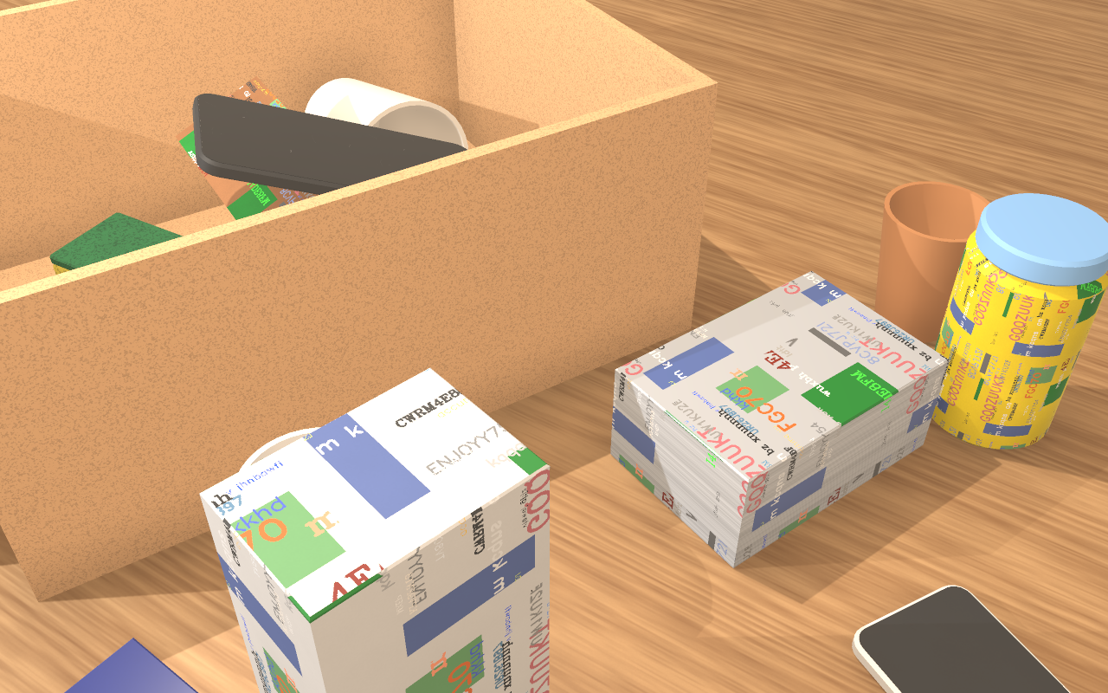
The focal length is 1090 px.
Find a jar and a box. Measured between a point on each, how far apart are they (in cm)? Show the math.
Jar: pixel (1019, 318), depth ~ 54.9 cm
Box: pixel (773, 412), depth ~ 54.1 cm
Gap in the image plane ~ 13.4 cm
Depth gap = 54.9 - 54.1 = 0.8 cm
Distance = sqrt(gap in the image plane**2 + depth gap**2) = sqrt(13.4**2 + 0.8**2) = 13.4 cm
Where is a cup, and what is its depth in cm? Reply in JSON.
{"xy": [920, 257], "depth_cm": 63.6}
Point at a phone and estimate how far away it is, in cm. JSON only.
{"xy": [299, 146], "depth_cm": 57.8}
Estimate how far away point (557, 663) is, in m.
0.51
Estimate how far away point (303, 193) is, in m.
0.60
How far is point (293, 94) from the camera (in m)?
0.78
